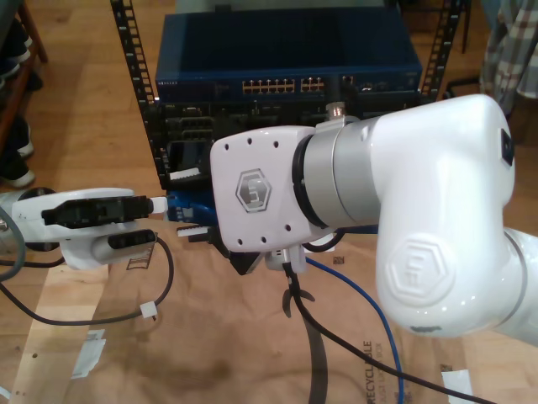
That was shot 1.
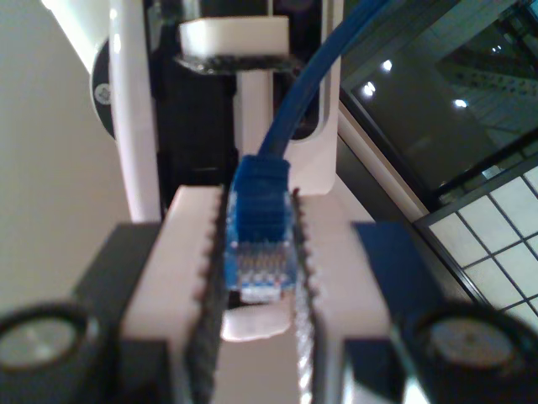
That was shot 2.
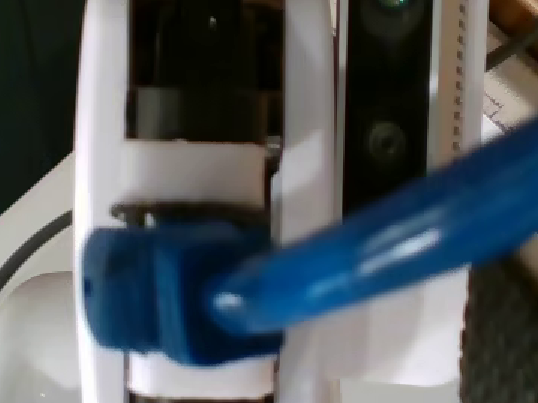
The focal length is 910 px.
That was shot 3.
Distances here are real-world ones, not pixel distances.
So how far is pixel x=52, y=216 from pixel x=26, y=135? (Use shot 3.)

Roughly 1.30 m

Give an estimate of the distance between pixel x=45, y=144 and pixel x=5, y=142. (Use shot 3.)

Roughly 0.26 m

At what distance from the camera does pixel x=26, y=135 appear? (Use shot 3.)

Roughly 2.71 m

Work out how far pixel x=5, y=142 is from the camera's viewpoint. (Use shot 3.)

Roughly 2.63 m

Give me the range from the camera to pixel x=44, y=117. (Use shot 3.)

Roughly 2.72 m

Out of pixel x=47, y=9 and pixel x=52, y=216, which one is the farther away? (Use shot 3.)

Pixel x=47, y=9

